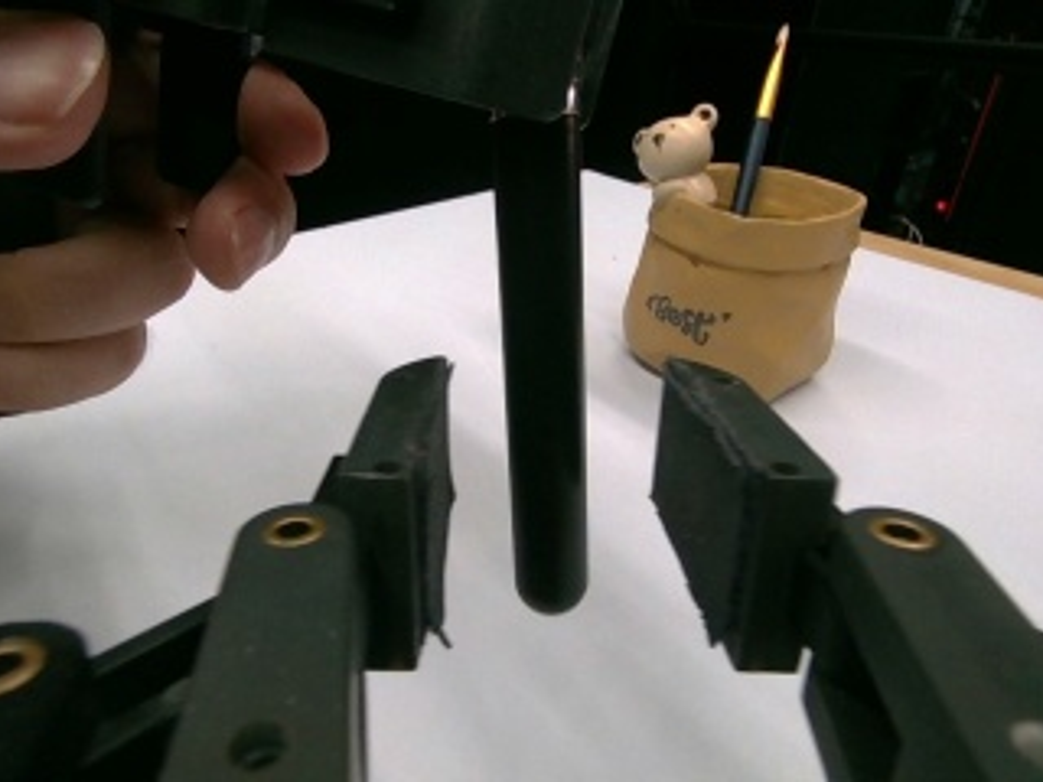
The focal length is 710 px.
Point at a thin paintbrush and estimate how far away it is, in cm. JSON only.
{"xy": [764, 112], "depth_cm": 29.1}
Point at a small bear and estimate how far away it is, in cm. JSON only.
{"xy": [673, 151], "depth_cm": 25.9}
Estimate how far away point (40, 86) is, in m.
0.089
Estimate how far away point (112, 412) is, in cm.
27.7
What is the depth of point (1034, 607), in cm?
19.1
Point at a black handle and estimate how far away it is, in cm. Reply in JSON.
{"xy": [539, 356], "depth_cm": 9.7}
